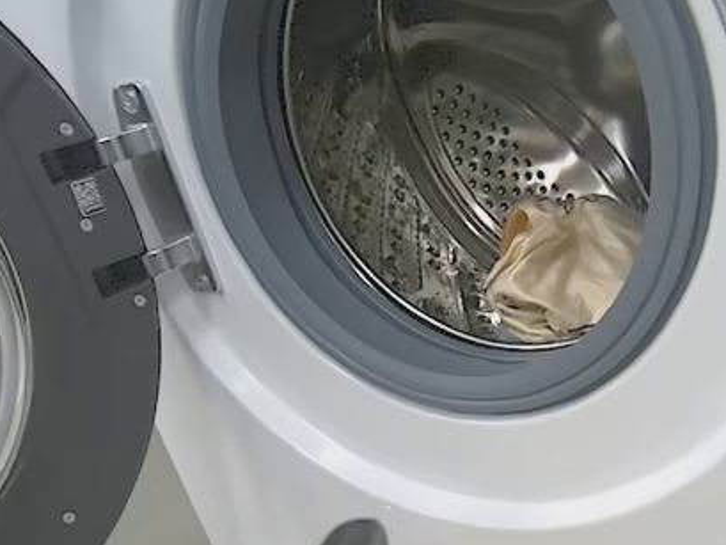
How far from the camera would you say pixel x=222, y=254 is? 0.602 meters
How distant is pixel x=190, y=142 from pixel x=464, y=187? 0.297 meters
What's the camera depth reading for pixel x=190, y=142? 0.573 meters
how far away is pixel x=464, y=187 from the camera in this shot 0.798 meters
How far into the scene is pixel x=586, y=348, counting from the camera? 0.473 meters
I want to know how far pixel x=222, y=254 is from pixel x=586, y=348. 0.253 meters
